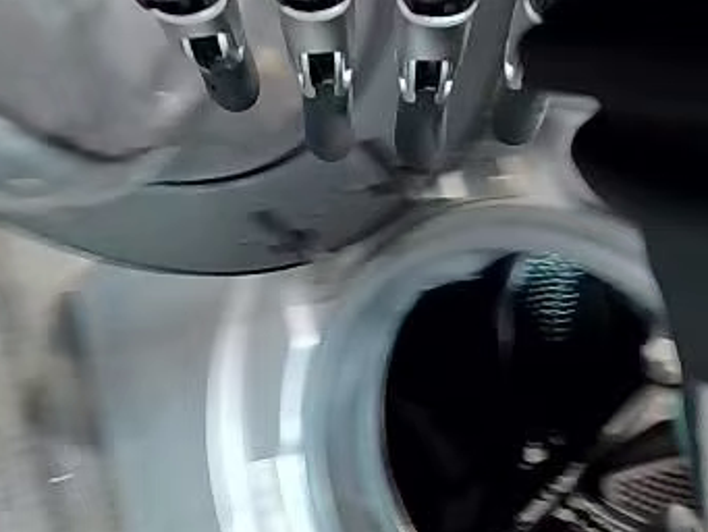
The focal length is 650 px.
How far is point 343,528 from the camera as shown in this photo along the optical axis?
1.532ft

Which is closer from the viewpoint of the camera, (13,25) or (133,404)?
(13,25)

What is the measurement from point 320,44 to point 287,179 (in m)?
0.24

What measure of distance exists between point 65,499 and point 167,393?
15.4 cm

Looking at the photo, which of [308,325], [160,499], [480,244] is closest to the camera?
[480,244]

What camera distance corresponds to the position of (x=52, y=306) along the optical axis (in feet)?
2.09

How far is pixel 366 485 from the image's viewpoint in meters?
0.47

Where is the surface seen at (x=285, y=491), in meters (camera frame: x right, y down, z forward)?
(-0.048, 0.164, 0.480)

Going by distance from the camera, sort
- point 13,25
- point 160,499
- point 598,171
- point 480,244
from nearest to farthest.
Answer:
point 598,171 → point 13,25 → point 480,244 → point 160,499

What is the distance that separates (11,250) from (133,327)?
162mm

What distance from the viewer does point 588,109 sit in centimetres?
32.7

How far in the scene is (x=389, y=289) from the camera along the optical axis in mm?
429

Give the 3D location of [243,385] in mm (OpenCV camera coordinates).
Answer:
(-80, 88, 487)

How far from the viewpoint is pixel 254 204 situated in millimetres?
387

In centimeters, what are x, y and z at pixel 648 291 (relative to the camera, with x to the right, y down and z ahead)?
(15.0, 1.3, 32.0)

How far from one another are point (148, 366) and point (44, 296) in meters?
0.16

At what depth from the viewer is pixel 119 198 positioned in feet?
1.27

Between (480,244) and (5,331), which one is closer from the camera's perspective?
(480,244)

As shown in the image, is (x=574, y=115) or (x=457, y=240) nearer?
(x=574, y=115)

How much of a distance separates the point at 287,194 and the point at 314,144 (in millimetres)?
216

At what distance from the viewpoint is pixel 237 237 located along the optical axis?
0.41 meters

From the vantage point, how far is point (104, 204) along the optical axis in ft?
1.32

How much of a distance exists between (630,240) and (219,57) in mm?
252
